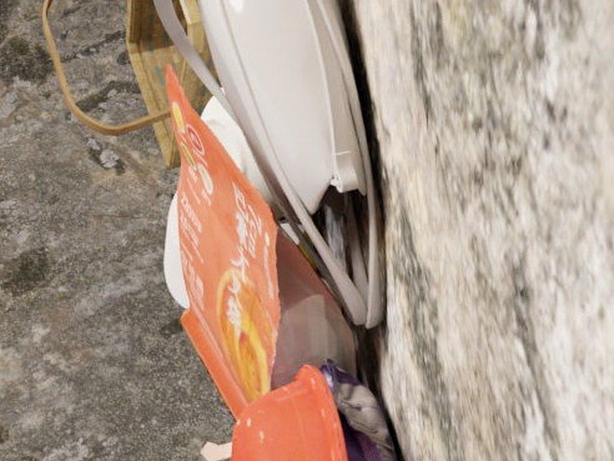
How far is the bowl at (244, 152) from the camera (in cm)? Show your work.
Opposite edges: (205, 106), (278, 206)
Real size ~ 8.9 cm
Apparent size = sqrt((278 - 205)**2 + (206 - 106)**2) = 124 px
Focal length ~ 1150 px
Distance from the camera = focal length * real size / apparent size = 1150 * 8.9 / 124 = 82.5 cm
